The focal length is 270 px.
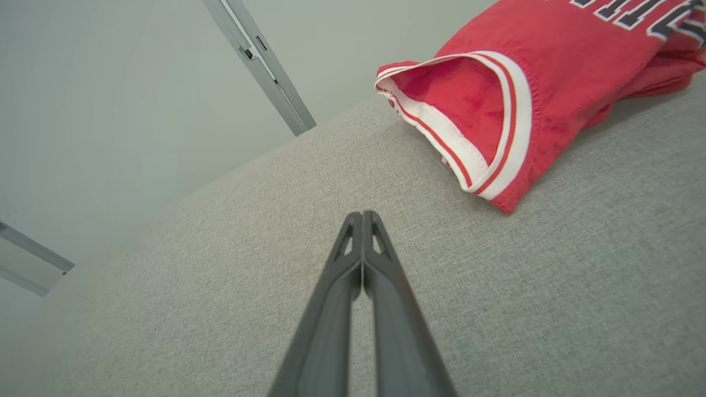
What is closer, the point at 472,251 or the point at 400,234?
the point at 472,251

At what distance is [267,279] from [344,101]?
58.0cm

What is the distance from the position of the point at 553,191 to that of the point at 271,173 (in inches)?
12.01

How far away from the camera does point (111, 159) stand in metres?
0.701

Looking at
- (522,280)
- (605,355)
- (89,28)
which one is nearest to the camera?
(605,355)

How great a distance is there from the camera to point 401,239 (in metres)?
0.201

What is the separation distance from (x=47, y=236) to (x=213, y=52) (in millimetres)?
809

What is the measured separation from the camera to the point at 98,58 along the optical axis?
1.865 feet

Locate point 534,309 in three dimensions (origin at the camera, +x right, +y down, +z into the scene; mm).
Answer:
(98, 60, 141)

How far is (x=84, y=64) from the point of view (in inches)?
22.45

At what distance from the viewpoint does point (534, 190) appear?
183 millimetres

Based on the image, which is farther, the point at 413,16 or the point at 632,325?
the point at 413,16

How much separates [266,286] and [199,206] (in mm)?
232

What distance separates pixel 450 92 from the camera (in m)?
0.223

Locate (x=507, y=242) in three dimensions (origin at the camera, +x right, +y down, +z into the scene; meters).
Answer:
(0.098, 0.029, 0.168)

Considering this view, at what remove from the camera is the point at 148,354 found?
0.233 meters

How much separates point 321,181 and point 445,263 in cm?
16.0

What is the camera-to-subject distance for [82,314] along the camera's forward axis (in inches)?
13.10

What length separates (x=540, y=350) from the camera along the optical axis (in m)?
0.130

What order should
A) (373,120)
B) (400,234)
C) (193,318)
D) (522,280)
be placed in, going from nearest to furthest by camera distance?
(522,280) → (400,234) → (193,318) → (373,120)

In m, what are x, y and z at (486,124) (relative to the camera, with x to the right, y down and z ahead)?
(0.099, -0.053, 0.197)

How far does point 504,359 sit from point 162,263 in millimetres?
360

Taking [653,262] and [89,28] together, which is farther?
[89,28]
